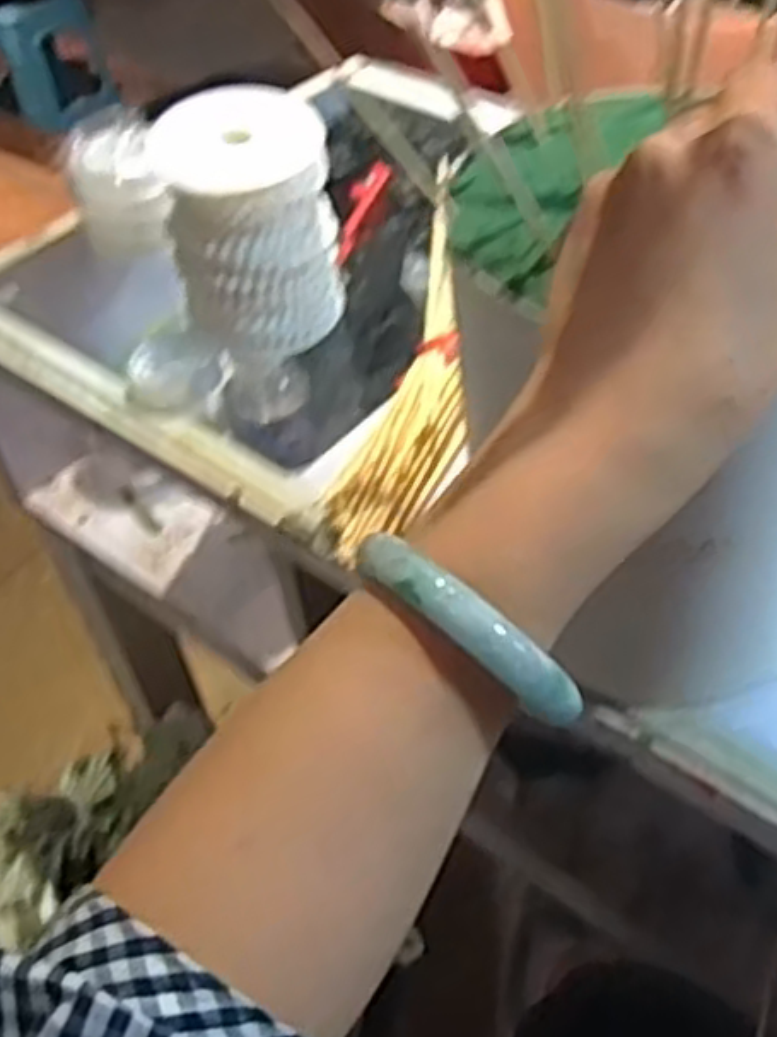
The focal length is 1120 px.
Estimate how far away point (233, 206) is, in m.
0.58
